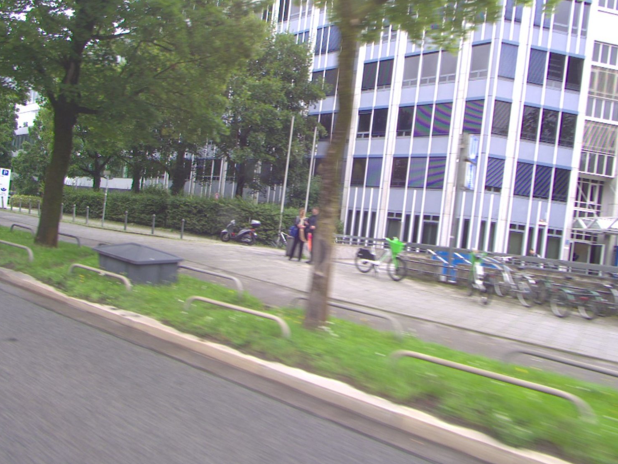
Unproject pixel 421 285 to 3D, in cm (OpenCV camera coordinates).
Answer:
(309, 140, 1116)

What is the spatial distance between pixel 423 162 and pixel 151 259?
2061 centimetres

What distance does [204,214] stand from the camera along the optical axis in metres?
25.1

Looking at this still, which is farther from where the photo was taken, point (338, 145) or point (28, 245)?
point (28, 245)

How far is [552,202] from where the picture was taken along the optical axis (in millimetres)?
23368

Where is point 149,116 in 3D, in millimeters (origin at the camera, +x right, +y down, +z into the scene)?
(-3894, -2718, 10088)

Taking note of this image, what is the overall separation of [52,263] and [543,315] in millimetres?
10555

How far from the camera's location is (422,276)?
12323 millimetres

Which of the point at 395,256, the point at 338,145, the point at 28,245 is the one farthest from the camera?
the point at 395,256

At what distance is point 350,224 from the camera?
2797cm

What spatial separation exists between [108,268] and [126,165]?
2919 centimetres

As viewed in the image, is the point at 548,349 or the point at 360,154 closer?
the point at 548,349

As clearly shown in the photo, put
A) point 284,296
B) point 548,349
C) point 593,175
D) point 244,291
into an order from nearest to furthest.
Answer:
1. point 548,349
2. point 244,291
3. point 284,296
4. point 593,175

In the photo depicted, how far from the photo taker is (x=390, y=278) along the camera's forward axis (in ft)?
38.2

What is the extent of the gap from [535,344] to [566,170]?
70.2 feet

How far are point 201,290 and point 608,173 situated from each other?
2637cm

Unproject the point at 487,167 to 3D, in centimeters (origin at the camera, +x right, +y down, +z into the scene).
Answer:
(1001, -349, 2280)

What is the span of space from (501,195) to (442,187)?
3.24m

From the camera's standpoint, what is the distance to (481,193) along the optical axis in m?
22.8

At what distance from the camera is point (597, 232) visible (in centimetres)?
2432

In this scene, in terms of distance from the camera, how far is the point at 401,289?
1030cm

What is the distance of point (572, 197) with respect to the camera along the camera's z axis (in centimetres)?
2362

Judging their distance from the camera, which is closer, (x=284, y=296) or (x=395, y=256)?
(x=284, y=296)
